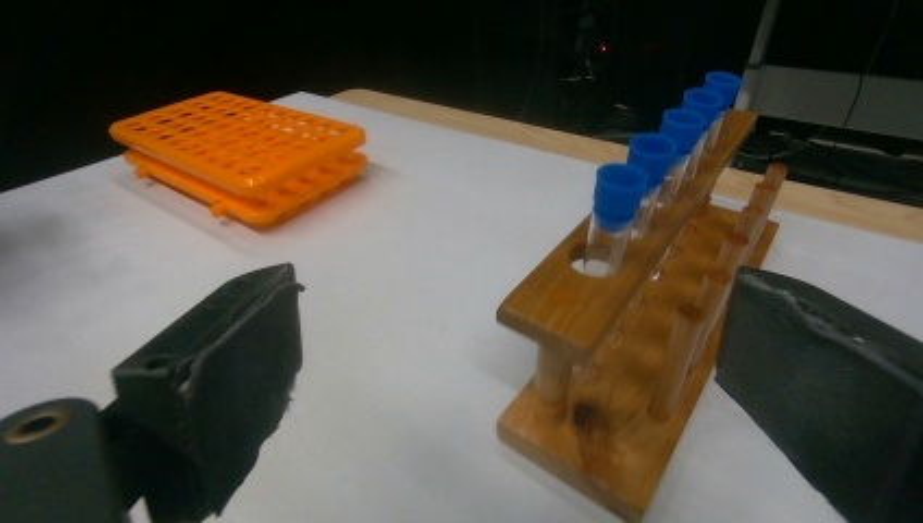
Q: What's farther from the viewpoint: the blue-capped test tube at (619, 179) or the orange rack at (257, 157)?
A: orange rack
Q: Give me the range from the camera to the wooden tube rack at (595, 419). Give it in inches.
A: 8.1
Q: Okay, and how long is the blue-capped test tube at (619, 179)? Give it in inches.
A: 1.7
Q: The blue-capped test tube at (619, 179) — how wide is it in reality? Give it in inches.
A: 0.5
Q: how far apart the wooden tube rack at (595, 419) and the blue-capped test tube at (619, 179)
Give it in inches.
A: 4.2
